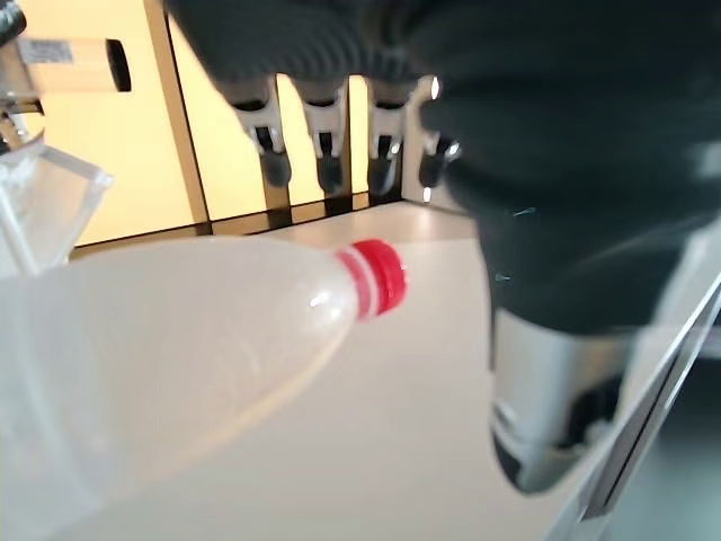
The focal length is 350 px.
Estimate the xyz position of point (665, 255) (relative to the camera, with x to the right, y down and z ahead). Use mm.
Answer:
(52, -6, 62)

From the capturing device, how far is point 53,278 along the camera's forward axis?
8.2 centimetres

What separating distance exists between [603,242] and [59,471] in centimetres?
12.3

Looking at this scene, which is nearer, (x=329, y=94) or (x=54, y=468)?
(x=54, y=468)

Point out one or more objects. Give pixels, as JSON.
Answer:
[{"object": "bottle", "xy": [203, 337]}]

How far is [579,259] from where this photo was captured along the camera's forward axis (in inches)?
2.52

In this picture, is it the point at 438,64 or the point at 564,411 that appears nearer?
the point at 438,64

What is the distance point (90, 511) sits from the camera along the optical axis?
0.285ft

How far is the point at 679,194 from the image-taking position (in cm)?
5.5

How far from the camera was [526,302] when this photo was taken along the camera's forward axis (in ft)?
0.246

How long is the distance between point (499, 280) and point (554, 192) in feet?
0.074

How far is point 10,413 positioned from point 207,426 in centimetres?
4.0

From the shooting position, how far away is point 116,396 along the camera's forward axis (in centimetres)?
8.0

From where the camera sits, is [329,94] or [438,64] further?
[329,94]

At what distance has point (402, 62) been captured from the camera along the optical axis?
0.074 meters

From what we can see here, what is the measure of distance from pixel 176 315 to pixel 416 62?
7.7 centimetres

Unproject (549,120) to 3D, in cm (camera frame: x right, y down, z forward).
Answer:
(2.7, -2.6, 5.3)

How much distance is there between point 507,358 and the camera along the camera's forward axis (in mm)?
86
